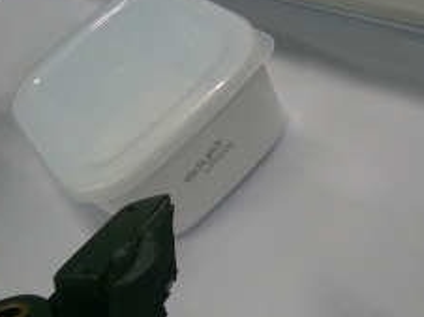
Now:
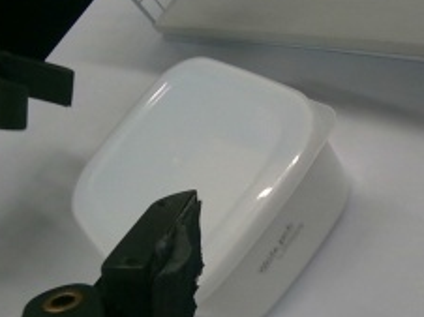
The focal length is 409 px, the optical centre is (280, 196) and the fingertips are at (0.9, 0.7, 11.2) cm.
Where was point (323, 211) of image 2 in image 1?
[256, 136]
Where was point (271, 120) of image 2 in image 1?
[213, 41]
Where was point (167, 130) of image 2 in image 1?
[117, 44]
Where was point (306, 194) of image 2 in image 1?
[239, 114]
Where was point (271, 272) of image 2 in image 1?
[196, 184]
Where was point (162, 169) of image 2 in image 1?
[105, 79]
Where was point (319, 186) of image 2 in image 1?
[253, 108]
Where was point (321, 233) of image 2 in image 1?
[252, 159]
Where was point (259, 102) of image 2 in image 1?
[206, 24]
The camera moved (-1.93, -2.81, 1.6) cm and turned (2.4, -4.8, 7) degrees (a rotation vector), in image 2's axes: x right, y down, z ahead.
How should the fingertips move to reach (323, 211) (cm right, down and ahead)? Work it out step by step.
In image 1: (256, 136)
Lens distortion: small
With the camera's turn undone = (256, 136) rotated by (-2.4, 4.8, -7) degrees = (284, 155)
Shift in y = 155 - 211 = -56 px
Pixels from centre = 155 - 196 = -41 px
Depth = (focal length * move down - pixels from centre * move ahead) / shift = (409 * (-2.81) - (-41) * 1.6) / (-56) = (-1149.29 - (-65.6)) / (-56) = -1083.69 / (-56) = 19.4 cm
Right of the camera = (x - centre x) * depth / focal length = (323 - 280) * 19.4 / 409 = 2.0 cm
Down from the camera = (y - centre y) * depth / focal length = (211 - 196) * 19.4 / 409 = 0.7 cm
Offset = (right, down, depth) - fingertips = (2.0, 0.7, 19.4) - (0.9, 0.7, 11.2) = (1.1, 0.0, 8.2) cm
Between the fingers? no
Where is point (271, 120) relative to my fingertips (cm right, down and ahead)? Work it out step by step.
In image 1: (213, 41)
Lens distortion: small
With the camera's turn undone = (213, 41) rotated by (-2.4, 4.8, -7) degrees = (232, 69)
Shift in y = 69 - 120 = -51 px
Pixels from centre = 69 - 196 = -127 px
Depth = (focal length * move down - pixels from centre * move ahead) / shift = (409 * (-2.81) - (-127) * 1.6) / (-51) = (-1149.29 - (-203.2)) / (-51) = -946.09 / (-51) = 18.6 cm
Right of the camera = (x - centre x) * depth / focal length = (271 - 280) * 18.6 / 409 = -0.4 cm
Down from the camera = (y - centre y) * depth / focal length = (120 - 196) * 18.6 / 409 = -3.5 cm
Offset = (right, down, depth) - fingertips = (-0.4, -3.5, 18.6) - (0.9, 0.7, 11.2) = (-1.3, -4.2, 7.4) cm
Between the fingers? no
